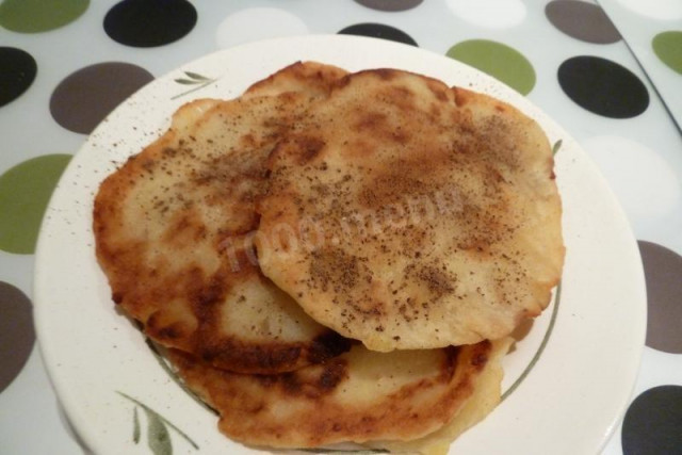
the surface at <211, 28> camera range:
526 millimetres
the flatbread near <203, 229> camera range:
373 millimetres
the surface at <366, 309> camera range:
351 millimetres
the surface at <571, 306> camera range:
381 millimetres
